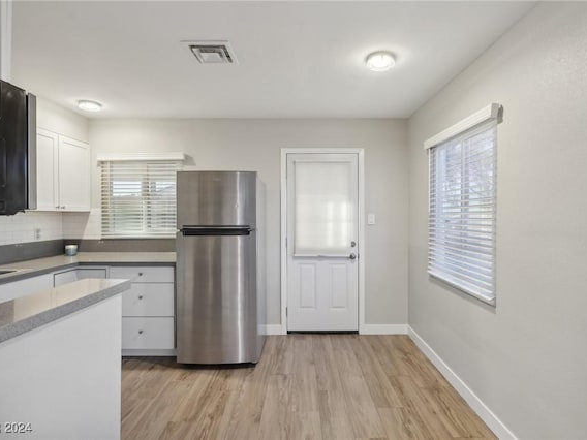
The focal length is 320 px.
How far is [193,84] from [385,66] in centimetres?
152

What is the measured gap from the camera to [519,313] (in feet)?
5.57

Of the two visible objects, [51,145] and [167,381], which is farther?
[51,145]

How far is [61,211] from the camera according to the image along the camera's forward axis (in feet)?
11.0

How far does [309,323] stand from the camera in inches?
140

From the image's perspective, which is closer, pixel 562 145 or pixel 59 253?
pixel 562 145

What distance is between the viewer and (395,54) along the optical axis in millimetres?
2091

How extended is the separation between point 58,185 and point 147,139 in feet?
3.17

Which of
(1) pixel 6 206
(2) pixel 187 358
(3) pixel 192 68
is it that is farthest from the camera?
(2) pixel 187 358

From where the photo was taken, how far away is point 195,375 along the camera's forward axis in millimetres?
2702

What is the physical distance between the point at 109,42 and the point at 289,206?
2.13m

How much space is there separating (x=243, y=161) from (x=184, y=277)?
1.44m

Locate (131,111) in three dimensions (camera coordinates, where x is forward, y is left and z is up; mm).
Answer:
(3318, 1663, 1125)

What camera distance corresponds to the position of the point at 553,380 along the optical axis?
148cm

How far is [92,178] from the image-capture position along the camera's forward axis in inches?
142

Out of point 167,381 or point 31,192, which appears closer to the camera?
point 31,192

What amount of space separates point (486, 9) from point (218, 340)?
9.72ft

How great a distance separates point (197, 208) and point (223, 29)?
4.69ft

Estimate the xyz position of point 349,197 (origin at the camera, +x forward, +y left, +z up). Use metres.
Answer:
(3.53, -0.64, 0.25)

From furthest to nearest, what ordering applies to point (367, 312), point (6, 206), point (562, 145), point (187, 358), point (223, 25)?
point (367, 312), point (187, 358), point (223, 25), point (562, 145), point (6, 206)

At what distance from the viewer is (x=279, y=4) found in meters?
1.62

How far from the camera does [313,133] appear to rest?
3.53 meters

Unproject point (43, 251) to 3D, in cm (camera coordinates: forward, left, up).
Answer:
(330, 253, -32)
